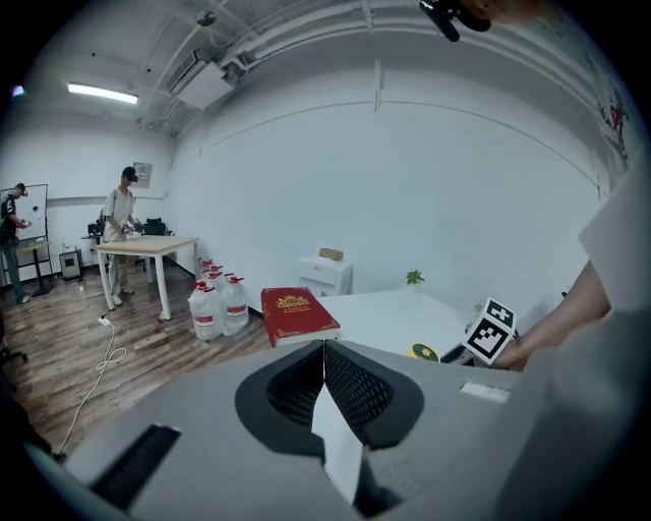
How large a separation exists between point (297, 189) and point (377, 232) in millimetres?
755

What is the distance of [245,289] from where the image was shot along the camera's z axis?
165.9 cm

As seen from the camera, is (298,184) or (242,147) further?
(242,147)

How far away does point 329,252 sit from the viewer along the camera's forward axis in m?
1.010

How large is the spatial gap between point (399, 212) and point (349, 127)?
786mm

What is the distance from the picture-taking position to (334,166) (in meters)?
1.087

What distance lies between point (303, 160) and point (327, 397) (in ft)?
4.832

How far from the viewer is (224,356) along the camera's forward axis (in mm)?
1020

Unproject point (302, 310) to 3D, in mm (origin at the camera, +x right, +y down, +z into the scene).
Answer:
(-70, 149, 448)

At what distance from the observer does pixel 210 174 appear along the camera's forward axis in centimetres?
169.9

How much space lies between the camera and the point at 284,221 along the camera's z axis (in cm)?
132.5

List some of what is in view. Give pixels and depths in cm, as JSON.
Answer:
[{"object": "fan", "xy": [425, 352], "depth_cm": 28.3}]

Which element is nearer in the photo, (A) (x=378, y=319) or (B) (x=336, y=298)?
(A) (x=378, y=319)

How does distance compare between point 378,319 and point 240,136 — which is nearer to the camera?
point 378,319

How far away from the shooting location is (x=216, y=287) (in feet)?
4.255

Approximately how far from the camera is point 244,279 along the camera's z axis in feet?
5.388

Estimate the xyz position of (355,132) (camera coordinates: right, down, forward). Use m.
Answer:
(0.228, -0.996, 0.978)

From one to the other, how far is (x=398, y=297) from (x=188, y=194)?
3.281 m
